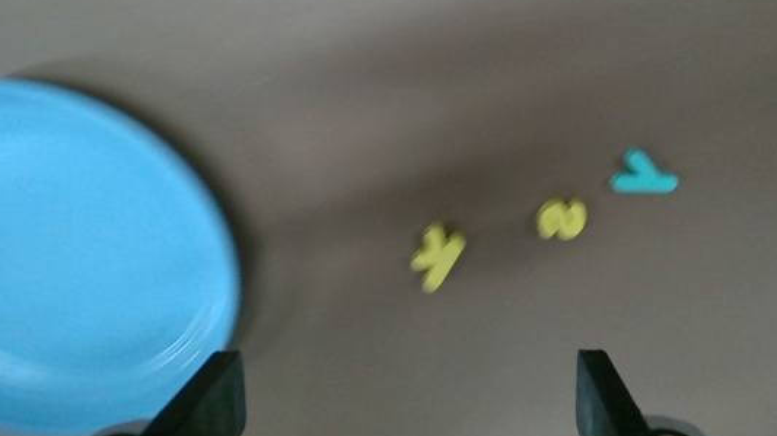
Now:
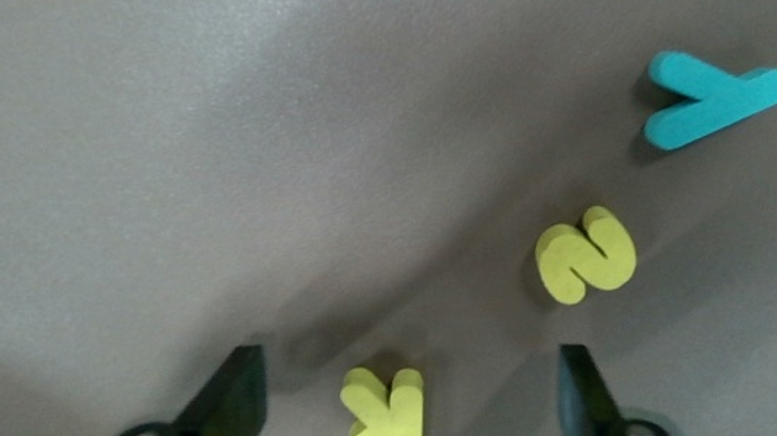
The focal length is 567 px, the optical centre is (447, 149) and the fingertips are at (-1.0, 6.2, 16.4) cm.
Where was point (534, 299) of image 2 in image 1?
[528, 229]
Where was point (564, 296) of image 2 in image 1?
[543, 234]
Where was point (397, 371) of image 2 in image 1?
[455, 231]
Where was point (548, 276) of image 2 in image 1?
[541, 222]
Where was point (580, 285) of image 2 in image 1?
[552, 231]
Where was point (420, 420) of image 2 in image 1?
[453, 259]
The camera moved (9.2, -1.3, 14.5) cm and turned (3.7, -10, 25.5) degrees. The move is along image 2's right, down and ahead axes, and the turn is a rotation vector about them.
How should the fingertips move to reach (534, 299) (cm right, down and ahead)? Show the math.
Match in image 1: (528, 229)
Lens distortion: small
Without the rotation = (528, 229) rotated by (-3.7, 10, -25.5) degrees = (668, 202)
Shift in x = 668 - 534 = 134 px
Pixels from centre = 668 - 447 = 221 px
Depth = (focal length × move right - pixels from centre × move ahead) / shift = (567 × 9.2 - 221 × 14.5) / 134 = (5216.4 - 3204.5) / 134 = 2011.9 / 134 = 15.0 cm
Right of the camera = (x - centre x) × depth / focal length = (534 - 447) × 15.0 / 567 = 2.3 cm
Down from the camera = (y - centre y) × depth / focal length = (299 - 149) × 15.0 / 567 = 4.0 cm
From the fingertips = (right, down, depth) - fingertips = (2.3, 4.0, 15.0) - (-1.0, 6.2, 16.4) = (3.3, -2.2, -1.4) cm
Between the fingers? no
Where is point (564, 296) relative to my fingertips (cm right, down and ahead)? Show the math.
Match in image 1: (543, 234)
Lens distortion: small
Without the rotation = (543, 234) rotated by (-3.7, 10, -25.5) degrees = (685, 201)
Shift in x = 685 - 564 = 121 px
Pixels from centre = 685 - 447 = 238 px
Depth = (focal length × move right - pixels from centre × move ahead) / shift = (567 × 9.2 - 238 × 14.5) / 121 = (5216.4 - 3451) / 121 = 1765.4 / 121 = 14.6 cm
Right of the camera = (x - centre x) × depth / focal length = (564 - 447) × 14.6 / 567 = 3.0 cm
Down from the camera = (y - centre y) × depth / focal length = (296 - 149) × 14.6 / 567 = 3.8 cm
From the fingertips = (right, down, depth) - fingertips = (3.0, 3.8, 14.6) - (-1.0, 6.2, 16.4) = (4.0, -2.4, -1.8) cm
Between the fingers? no
